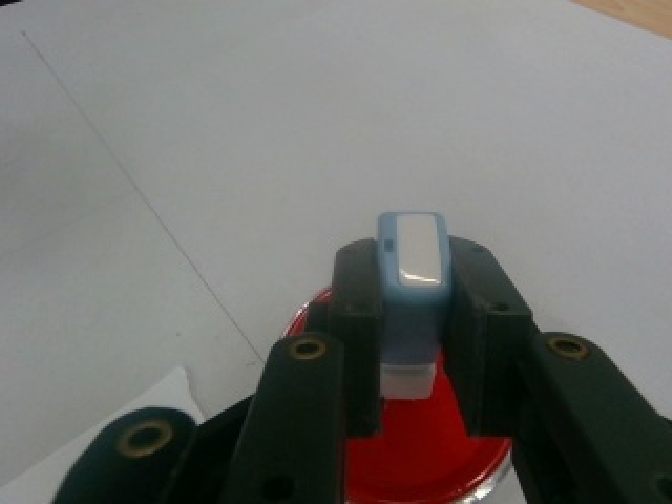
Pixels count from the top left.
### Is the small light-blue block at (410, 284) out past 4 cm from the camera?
yes

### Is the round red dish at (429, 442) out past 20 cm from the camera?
no

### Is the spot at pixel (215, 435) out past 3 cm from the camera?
yes

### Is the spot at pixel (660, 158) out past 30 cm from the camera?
no

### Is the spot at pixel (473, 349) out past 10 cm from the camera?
no

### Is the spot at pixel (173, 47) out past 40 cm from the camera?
no

